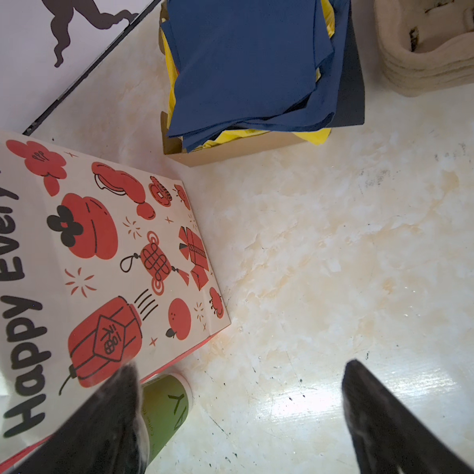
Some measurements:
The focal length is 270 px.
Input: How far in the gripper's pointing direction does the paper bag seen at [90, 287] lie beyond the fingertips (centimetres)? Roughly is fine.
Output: About 9 cm.
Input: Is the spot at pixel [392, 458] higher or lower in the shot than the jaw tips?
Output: Lower.
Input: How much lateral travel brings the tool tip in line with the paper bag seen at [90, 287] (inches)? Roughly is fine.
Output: Left 4 in.
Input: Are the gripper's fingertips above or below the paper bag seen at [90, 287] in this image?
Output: Below.
